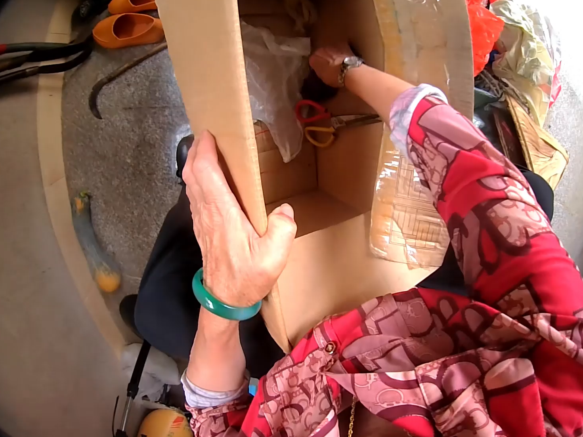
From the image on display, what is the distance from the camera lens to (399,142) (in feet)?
0.749

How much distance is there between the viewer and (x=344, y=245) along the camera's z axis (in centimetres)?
32.2

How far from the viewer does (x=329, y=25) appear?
0.378m

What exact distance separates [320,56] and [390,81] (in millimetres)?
154

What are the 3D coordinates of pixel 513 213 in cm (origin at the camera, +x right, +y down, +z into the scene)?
(14.9, -0.5, 11.3)

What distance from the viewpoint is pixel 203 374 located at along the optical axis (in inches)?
8.53

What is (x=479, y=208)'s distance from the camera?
0.134m

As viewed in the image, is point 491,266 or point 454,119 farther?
point 454,119

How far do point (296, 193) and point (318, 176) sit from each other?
0.242ft

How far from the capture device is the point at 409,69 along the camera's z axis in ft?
0.856

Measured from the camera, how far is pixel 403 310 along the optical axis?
176 mm

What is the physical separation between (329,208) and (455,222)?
1.438 ft

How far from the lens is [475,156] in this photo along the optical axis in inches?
5.55

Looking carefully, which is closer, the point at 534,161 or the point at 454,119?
the point at 454,119

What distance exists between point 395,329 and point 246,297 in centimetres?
12.1

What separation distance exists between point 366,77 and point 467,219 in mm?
220

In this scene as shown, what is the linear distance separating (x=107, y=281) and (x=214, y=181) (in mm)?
803

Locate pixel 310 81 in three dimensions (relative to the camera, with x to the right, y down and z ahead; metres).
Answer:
(0.036, -0.285, 0.448)

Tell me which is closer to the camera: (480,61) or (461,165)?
(461,165)

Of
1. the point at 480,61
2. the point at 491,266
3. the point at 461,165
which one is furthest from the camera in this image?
the point at 480,61

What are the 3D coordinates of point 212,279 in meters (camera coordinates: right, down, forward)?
(-0.063, 0.047, 0.181)

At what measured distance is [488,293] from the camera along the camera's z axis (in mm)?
119

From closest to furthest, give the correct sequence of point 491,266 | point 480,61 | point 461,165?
point 491,266 < point 461,165 < point 480,61
